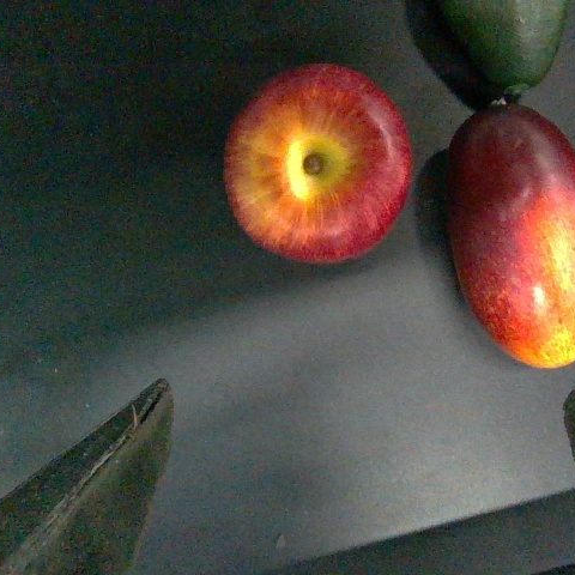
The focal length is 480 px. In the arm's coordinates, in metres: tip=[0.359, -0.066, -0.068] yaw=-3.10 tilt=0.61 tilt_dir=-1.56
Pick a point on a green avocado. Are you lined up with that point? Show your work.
Green avocado: pixel (509, 36)
Where the gripper would land if lowered vertically: (337, 361)
Gap right in the image ≈ 0.070 m
Gap up in the image ≈ 0.141 m
Image right, in the arm's axes = (cos(yaw), sin(yaw)) = (cos(-3.10), sin(-3.10)) = (-0.999, -0.042)
Image up, in the arm's axes = (-sin(yaw), cos(yaw)) = (0.042, -0.999)
Move = gap right * image right + gap up * image up = 0.070 * (-0.999, -0.042) + 0.141 * (0.042, -0.999) = (-0.064, -0.144) m
Target = tip + move = (0.359, -0.066) + (-0.064, -0.144) = (0.295, -0.210) m
Length of the move = sqrt((-0.064)^2 + (-0.144)^2) = 0.158 m
Lined up (within 0.02 m)? 0.158 >= 0.02, so no
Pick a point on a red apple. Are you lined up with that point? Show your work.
Red apple: pixel (318, 146)
Where the gripper would land if lowered vertically: (337, 361)
Gap right in the image ≈ -0.012 m
Gap up in the image ≈ 0.082 m
Image right, in the arm's axes = (cos(yaw), sin(yaw)) = (cos(-3.10), sin(-3.10)) = (-0.999, -0.042)
Image up, in the arm's axes = (-sin(yaw), cos(yaw)) = (0.042, -0.999)
Move = gap right * image right + gap up * image up = -0.012 * (-0.999, -0.042) + 0.082 * (0.042, -0.999) = (0.015, -0.081) m
Target = tip + move = (0.359, -0.066) + (0.015, -0.081) = (0.374, -0.147) m
Length of the move = sqrt(0.015^2 + (-0.081)^2) = 0.082 m
Lined up (within 0.02 m)? 0.082 >= 0.02, so no
